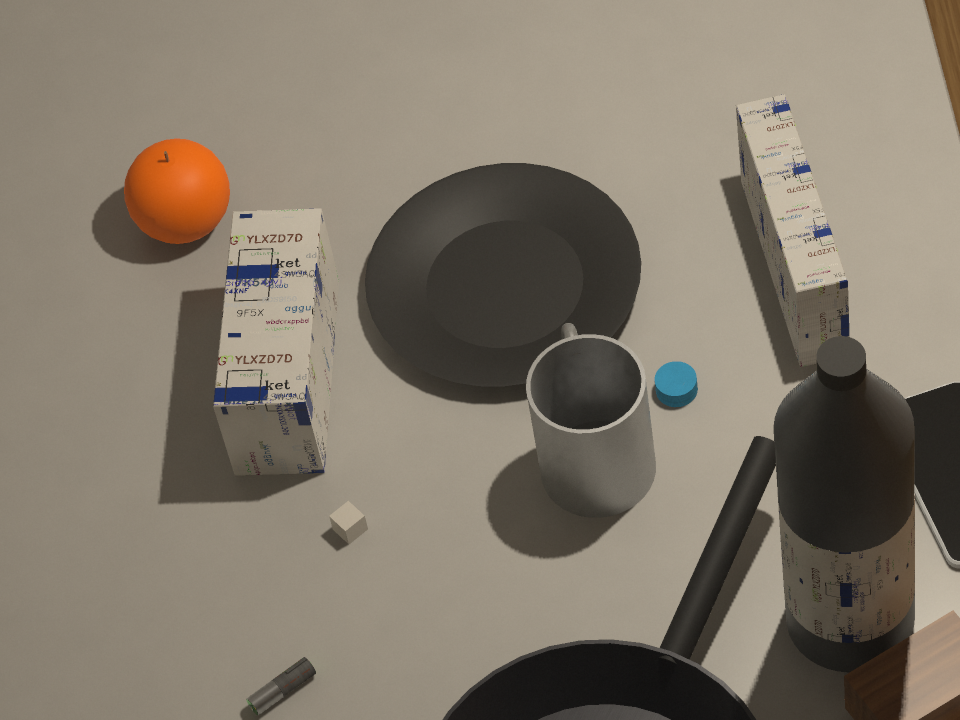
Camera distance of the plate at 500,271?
~2.45 meters
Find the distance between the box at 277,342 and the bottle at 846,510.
~0.47 meters
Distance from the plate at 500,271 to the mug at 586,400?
~0.16 meters
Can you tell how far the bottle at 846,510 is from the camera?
~2.06 meters
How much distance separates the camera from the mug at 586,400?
~2.34 meters
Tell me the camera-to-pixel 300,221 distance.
~2.38 meters
